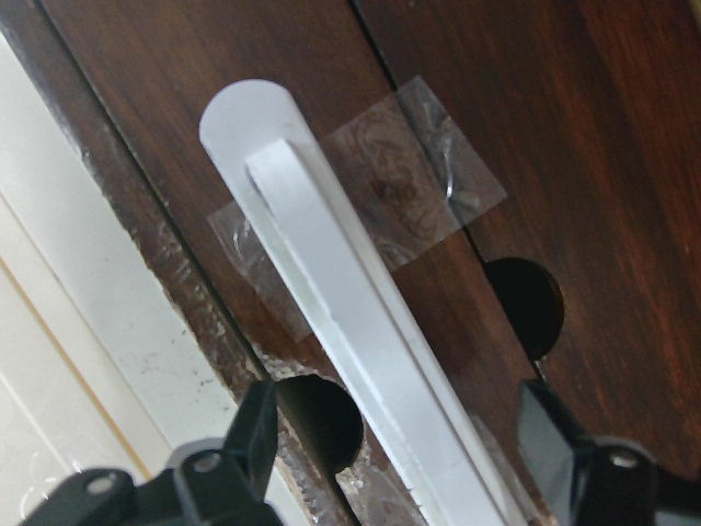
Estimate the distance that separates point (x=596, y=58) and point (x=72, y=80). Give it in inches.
6.4 in
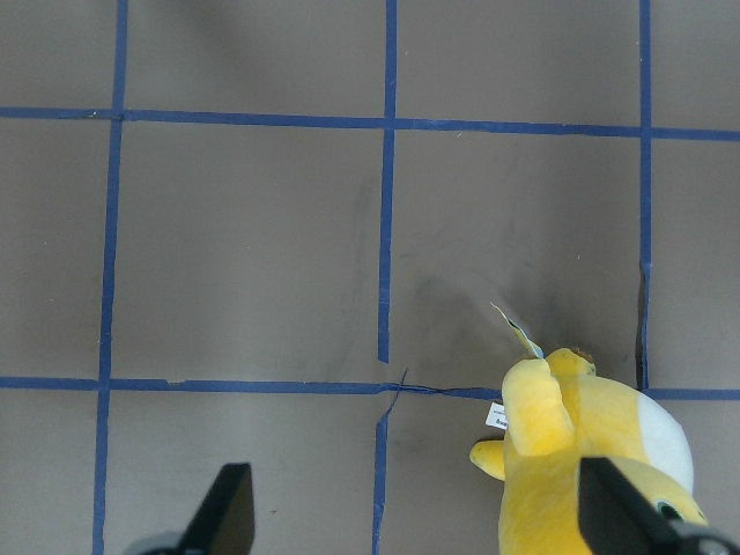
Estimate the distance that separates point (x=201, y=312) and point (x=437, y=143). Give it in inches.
10.1 in
